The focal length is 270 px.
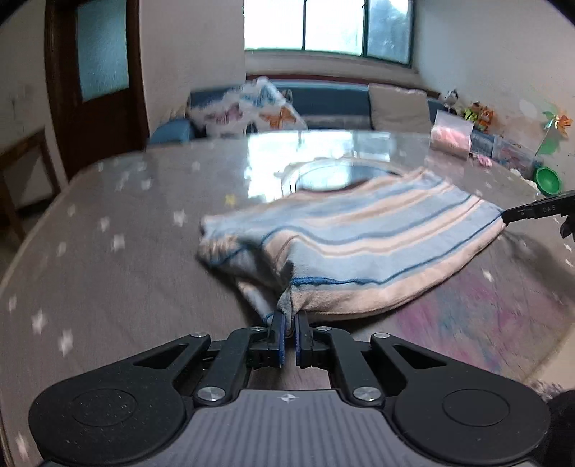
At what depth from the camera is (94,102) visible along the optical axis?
4.856 feet

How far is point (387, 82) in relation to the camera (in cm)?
226.4

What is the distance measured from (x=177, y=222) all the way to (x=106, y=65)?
7.889ft

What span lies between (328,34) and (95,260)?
2969mm

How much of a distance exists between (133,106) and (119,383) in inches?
89.68

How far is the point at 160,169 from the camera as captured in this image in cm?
46.3

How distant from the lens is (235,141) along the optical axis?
58.2 cm

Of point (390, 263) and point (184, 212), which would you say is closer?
point (390, 263)

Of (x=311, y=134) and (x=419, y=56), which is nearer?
(x=311, y=134)

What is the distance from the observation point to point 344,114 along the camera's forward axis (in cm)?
186.7

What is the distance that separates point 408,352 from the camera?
8.4 cm

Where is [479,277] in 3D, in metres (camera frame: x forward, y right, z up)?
(0.246, 0.215, -0.028)

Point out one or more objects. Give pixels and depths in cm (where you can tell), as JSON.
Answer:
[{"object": "green bowl", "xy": [548, 179]}, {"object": "grey star-patterned table", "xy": [107, 269], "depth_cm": 24.6}]

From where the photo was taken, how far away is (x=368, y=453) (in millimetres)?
43

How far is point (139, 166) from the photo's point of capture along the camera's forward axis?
1.576 feet

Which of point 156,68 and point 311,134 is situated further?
point 156,68

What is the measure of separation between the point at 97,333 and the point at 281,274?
17.5 cm

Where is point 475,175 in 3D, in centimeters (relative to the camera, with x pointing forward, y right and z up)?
(50.3, 44.3, 18.4)
